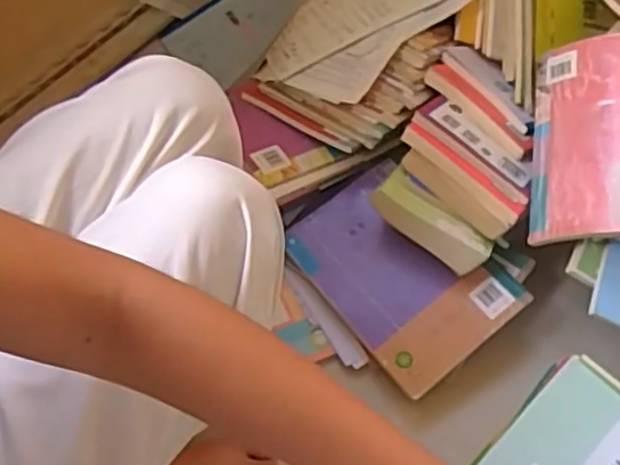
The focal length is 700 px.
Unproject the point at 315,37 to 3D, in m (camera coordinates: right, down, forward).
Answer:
(0.007, -0.263, 0.948)

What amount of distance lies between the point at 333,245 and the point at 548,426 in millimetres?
333

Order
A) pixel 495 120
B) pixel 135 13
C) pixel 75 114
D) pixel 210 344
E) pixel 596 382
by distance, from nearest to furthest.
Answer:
pixel 210 344, pixel 75 114, pixel 596 382, pixel 495 120, pixel 135 13

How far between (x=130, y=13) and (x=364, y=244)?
50.6cm

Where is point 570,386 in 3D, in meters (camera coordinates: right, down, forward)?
(0.258, 0.153, 0.698)

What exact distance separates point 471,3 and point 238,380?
0.761 m

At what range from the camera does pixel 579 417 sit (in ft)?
2.240

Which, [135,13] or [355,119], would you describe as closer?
[355,119]

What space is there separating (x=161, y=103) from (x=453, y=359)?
457mm

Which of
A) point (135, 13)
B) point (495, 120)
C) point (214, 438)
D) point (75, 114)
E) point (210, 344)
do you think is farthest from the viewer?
point (135, 13)

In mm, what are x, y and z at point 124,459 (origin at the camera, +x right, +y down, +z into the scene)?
(-116, 142, 442)

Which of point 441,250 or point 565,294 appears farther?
point 565,294

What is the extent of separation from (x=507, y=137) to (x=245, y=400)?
622mm

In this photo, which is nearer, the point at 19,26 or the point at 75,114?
the point at 75,114

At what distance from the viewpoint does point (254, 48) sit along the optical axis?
1.070 metres

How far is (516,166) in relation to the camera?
0.850 m

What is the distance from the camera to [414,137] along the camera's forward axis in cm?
83.5

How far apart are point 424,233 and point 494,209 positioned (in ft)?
0.274

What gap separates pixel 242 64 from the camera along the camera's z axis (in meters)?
1.062

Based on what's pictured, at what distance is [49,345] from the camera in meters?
0.325

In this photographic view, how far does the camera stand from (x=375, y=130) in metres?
0.885

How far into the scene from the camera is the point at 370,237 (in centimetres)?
88.3

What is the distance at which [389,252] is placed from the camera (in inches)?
34.23
